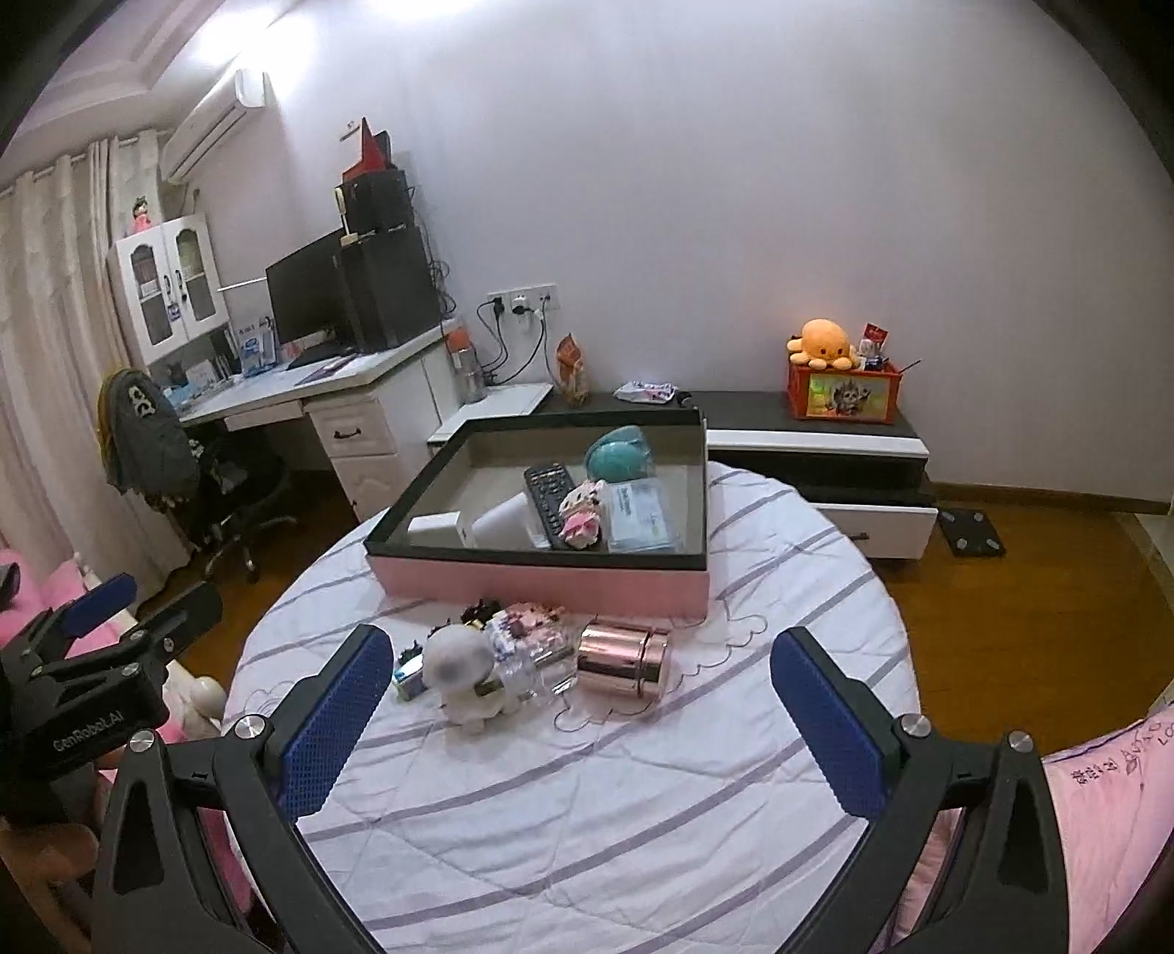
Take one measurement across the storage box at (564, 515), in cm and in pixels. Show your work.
Physical size ≈ 29.9 cm
Endpoints: (382, 518), (707, 513)
Size in the image = sqrt((707 - 382)^2 + (518 - 513)^2) = 325 px
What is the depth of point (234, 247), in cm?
148.9
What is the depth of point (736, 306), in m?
1.238
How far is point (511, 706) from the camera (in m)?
0.269
